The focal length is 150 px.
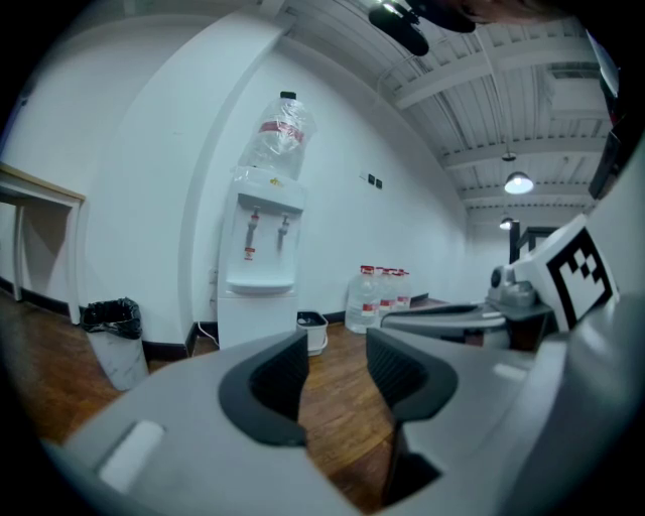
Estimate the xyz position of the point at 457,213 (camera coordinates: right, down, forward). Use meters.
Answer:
(3.548, -1.125, 3.256)

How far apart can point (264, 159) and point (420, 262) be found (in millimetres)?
2236

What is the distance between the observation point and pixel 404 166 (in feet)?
5.553

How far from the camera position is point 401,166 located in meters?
1.653

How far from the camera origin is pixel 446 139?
6.540 ft

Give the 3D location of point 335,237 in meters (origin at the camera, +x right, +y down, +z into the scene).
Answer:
(0.071, -0.133, 1.141)

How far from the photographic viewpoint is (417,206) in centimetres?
188.1

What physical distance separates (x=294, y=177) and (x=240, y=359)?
0.687 meters

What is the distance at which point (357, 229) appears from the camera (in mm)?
1266

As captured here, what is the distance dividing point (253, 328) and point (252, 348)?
47.9 cm

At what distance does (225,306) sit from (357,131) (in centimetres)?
172.6

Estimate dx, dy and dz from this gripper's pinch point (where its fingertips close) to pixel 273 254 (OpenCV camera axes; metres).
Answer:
(-0.197, -0.054, 0.421)

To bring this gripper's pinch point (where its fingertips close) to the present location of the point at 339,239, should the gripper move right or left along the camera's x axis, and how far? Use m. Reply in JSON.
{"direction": "right", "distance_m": 0.096}

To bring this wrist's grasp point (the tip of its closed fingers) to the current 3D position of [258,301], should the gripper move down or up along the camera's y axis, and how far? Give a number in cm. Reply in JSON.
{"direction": "down", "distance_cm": 10.6}

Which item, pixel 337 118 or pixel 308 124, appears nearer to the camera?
pixel 308 124

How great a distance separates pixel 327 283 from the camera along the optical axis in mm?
1120

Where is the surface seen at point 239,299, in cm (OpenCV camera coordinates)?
(-27.7, 14.5, 43.5)

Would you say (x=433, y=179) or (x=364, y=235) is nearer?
(x=364, y=235)

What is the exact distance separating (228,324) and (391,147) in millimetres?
2208

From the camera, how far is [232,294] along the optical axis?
42.3cm

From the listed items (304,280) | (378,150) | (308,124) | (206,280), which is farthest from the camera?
(378,150)

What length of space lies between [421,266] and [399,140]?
5.959 feet

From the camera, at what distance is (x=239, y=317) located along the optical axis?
43.6 cm

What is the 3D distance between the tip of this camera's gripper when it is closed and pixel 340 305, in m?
1.153

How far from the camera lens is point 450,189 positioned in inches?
116.47

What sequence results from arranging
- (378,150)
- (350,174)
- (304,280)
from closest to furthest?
(304,280)
(350,174)
(378,150)

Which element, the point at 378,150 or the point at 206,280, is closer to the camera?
the point at 206,280
